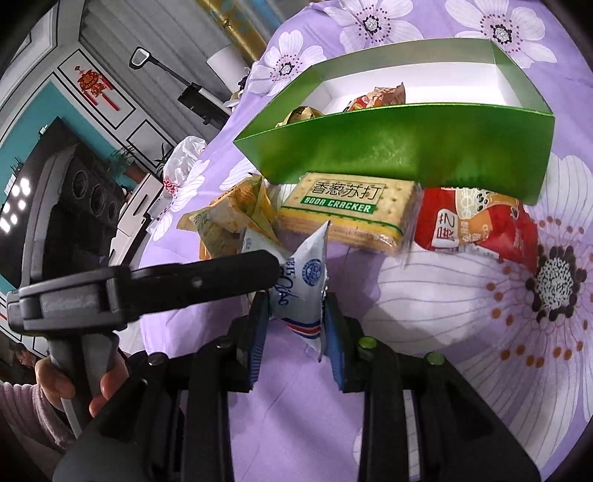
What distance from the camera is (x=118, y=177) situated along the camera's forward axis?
1609 mm

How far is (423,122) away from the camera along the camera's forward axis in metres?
0.100

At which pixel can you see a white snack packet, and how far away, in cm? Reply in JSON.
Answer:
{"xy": [304, 285], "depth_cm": 10.7}

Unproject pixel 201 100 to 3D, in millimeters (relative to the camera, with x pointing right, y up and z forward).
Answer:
(-581, 852, 1085)

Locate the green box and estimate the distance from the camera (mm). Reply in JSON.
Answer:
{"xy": [400, 148], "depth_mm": 127}

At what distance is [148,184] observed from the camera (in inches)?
67.91

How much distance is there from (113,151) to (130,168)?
0.286 m

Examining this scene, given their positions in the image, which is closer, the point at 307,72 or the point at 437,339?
the point at 437,339

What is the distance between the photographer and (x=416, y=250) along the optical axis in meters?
0.128

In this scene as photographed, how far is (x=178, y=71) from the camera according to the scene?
1130 mm

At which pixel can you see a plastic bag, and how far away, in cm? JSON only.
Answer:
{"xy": [182, 167], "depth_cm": 75.4}

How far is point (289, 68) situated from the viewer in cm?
51.2

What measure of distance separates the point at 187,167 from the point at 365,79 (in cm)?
72.9

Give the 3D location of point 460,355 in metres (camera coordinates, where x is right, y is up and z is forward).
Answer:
(0.081, -0.056, 0.081)

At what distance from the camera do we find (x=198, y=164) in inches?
17.86

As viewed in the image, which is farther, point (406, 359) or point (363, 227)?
point (363, 227)

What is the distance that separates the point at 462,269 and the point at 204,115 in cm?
147.3

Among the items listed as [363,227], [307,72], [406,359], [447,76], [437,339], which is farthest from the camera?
[307,72]

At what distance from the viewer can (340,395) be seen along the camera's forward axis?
0.335 feet

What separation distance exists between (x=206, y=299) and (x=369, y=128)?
0.133 metres
